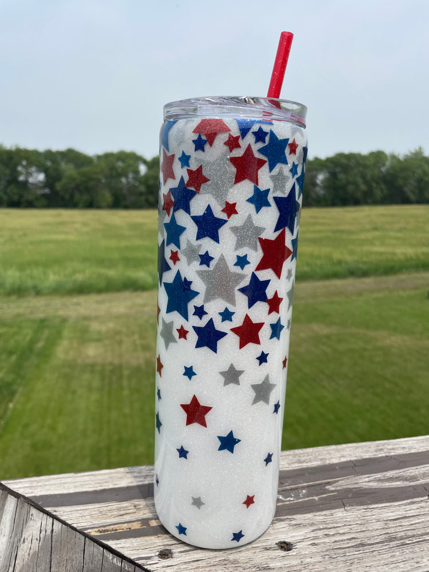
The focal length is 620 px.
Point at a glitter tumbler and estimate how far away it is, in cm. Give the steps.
Location: (226, 313)
Edge pixels: (212, 546), (236, 100)
Span in pixels = sqrt((236 - 212)^2 + (546 - 100)^2) = 447 px
True span: about 20.6 cm
Distance from the camera = focal length * true span / span in pixels = 620 * 20.6 / 447 = 28.6 cm
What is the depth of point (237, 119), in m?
0.268
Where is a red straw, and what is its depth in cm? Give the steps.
Location: (280, 64)
Edge pixels: (273, 96), (288, 32)
Span in pixels = sqrt((288 - 273)^2 + (96 - 32)^2) = 66 px
True span: about 3.1 cm
Distance from the camera = focal length * true span / span in pixels = 620 * 3.1 / 66 = 29.1 cm
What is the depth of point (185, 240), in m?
0.281
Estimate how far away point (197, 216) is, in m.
0.276
